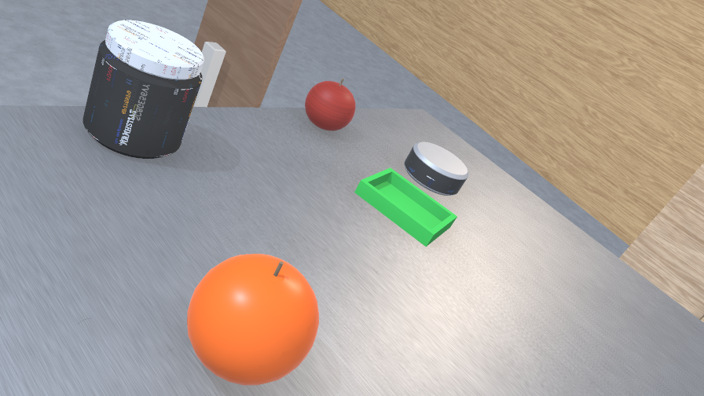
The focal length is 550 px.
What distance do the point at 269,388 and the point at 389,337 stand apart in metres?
0.126

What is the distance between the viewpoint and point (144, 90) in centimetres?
45.8

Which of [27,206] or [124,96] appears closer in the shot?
[27,206]

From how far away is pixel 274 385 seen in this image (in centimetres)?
36.1

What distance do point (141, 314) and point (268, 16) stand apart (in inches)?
61.87

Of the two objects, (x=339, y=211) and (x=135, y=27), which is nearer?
(x=135, y=27)

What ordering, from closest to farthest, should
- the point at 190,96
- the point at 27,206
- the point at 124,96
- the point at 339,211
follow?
the point at 27,206, the point at 124,96, the point at 190,96, the point at 339,211

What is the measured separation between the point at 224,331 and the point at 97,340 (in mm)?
86

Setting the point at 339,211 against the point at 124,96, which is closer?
the point at 124,96

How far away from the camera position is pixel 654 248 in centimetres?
229.2

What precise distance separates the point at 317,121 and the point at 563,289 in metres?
0.370

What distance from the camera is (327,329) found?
0.426 meters

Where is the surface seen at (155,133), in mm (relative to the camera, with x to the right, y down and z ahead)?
(-175, -58, 485)

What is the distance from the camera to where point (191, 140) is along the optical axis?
1.856 feet

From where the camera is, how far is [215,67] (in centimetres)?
185.9

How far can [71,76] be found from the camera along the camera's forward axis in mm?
1943

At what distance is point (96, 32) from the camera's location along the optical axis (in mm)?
2319

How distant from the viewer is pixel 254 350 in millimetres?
310

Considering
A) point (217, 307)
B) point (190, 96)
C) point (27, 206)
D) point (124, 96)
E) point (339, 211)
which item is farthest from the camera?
point (339, 211)

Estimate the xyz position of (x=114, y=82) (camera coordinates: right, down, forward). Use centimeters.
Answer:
(-19.8, -9.6, 45.6)

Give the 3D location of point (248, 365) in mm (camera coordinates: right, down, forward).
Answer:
(-59, 96, 313)

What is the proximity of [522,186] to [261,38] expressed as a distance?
1193mm

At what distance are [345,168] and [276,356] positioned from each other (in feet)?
1.237
